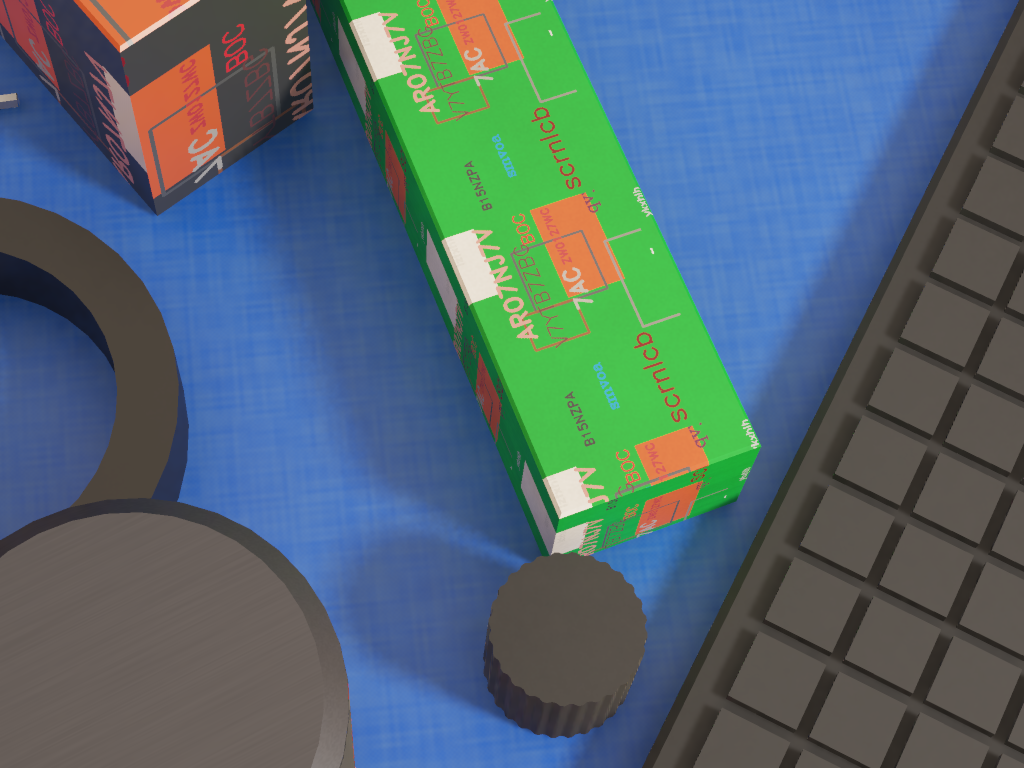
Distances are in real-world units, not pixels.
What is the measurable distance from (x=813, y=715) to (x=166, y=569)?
6.29 inches

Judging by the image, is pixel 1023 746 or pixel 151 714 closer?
pixel 151 714

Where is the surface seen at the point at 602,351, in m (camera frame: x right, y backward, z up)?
(0.020, -0.446, 0.007)

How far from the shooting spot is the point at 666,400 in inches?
17.41

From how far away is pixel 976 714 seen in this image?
0.439 metres

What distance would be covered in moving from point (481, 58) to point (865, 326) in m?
0.108

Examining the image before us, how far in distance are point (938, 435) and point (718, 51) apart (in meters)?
0.118

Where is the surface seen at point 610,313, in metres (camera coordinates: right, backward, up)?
(0.021, -0.449, 0.015)

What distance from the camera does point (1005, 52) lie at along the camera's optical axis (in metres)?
0.508

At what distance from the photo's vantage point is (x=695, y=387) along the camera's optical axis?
44.4 cm

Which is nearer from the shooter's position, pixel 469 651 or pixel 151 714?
pixel 151 714

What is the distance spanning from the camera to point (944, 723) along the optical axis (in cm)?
44.1

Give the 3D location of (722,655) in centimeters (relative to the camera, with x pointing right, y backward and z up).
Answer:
(4.5, -44.4, -5.9)

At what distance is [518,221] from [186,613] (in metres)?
0.147

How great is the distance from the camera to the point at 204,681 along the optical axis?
1.111 ft

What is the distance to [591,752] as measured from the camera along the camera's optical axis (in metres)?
0.449

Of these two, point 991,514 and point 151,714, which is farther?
point 991,514

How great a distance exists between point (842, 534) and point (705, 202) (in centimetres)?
9.5

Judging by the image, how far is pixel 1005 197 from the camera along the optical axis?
1.603 ft

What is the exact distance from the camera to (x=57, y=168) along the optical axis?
0.497 metres
